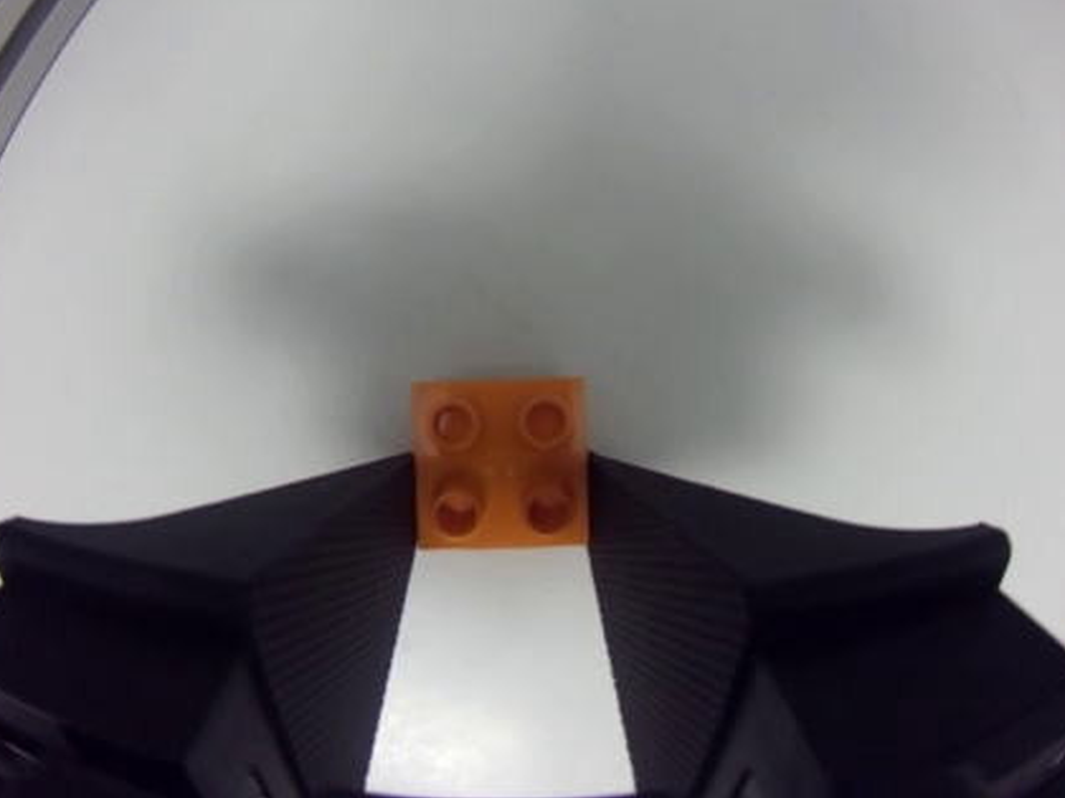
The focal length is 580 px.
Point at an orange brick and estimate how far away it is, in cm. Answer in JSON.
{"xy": [498, 459], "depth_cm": 9.9}
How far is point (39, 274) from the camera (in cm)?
12.7
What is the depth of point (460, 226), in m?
0.128
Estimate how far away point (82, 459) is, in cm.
11.9
